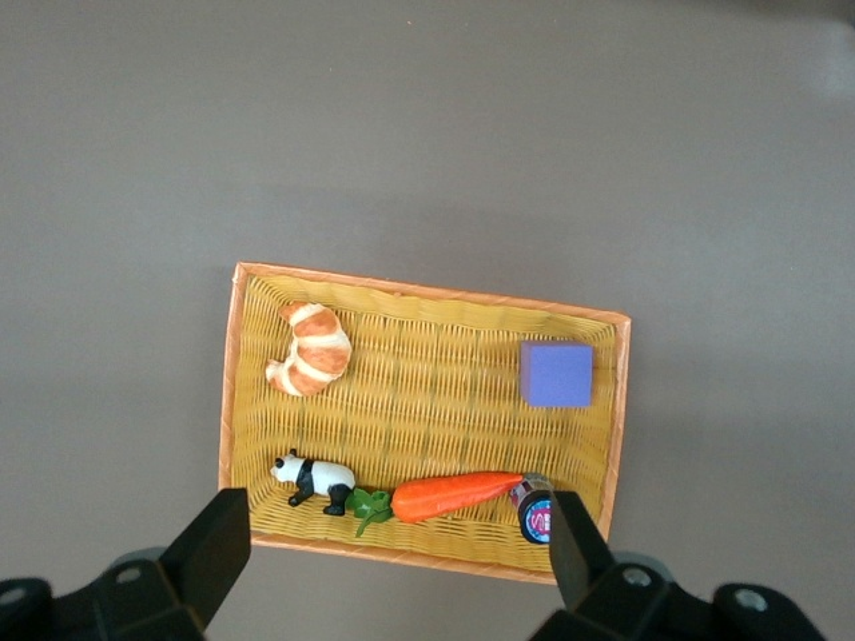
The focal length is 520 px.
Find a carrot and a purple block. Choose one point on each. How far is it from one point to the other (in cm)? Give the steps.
Carrot: pixel (420, 500), depth ≈ 54.5 cm
Purple block: pixel (556, 367), depth ≈ 50.5 cm
Offset across the image ≈ 19.6 cm
Depth offset = 54.5 - 50.5 = 4.0 cm
Total distance = sqrt(offset across the image^2 + depth offset^2) = sqrt(19.6^2 + 4.0^2) = 20.0 cm
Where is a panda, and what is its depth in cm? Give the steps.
Position in the image: (315, 477)
Edges: (271, 470), (347, 496)
Apparent size = sqrt((347 - 271)^2 + (496 - 470)^2) = 80 px
True size ≈ 8.6 cm
Depth = focal length * true size / apparent size = 520 * 8.6 / 80 = 55.9 cm
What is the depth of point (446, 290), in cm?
50.8
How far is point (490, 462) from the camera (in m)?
0.574
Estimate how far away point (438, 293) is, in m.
0.508
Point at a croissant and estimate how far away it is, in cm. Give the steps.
Position in the image: (318, 354)
Edges: (300, 395), (321, 304)
Apparent size = sqrt((321 - 300)^2 + (395 - 304)^2) = 93 px
True size ≈ 9.6 cm
Depth = focal length * true size / apparent size = 520 * 9.6 / 93 = 53.7 cm
